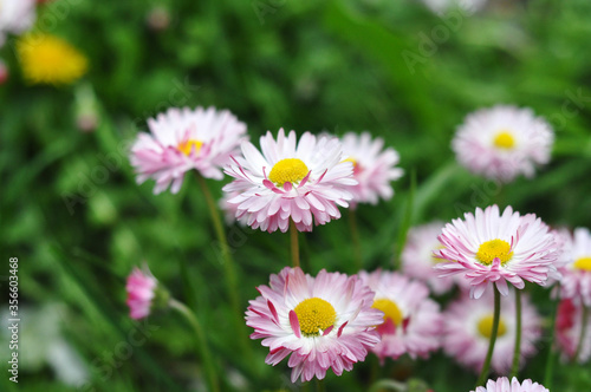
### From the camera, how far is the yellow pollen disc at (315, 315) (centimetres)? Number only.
27.5

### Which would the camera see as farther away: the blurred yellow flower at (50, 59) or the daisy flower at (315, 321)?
blurred yellow flower

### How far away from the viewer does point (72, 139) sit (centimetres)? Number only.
51.4

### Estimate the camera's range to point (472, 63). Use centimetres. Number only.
65.0

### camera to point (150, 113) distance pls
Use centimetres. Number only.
52.1

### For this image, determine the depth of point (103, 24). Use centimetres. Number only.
54.9

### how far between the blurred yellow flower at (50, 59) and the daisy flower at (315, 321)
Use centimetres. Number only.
30.4

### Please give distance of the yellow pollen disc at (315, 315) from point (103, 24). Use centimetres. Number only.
32.4

